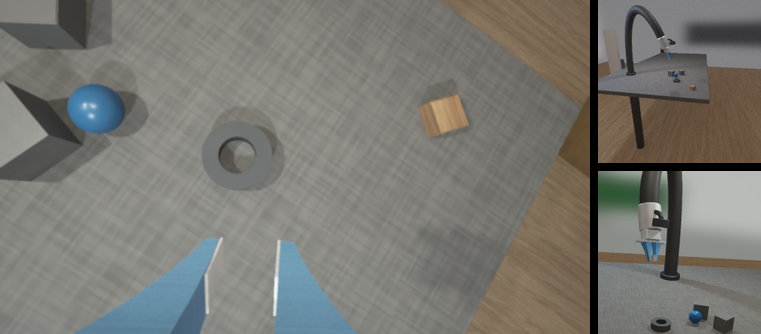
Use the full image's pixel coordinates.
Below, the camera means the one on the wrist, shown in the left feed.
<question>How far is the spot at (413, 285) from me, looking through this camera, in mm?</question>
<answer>Close to 306 mm.</answer>
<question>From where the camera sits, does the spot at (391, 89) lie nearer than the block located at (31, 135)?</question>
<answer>No</answer>
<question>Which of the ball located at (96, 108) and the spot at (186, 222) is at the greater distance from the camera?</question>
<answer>The spot at (186, 222).</answer>
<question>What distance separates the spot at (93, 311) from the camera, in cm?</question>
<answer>26.3 cm from the camera.</answer>
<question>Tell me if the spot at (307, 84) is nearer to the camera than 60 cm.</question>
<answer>Yes</answer>
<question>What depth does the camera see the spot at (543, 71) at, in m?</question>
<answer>Roughly 1.443 m from the viewpoint.</answer>
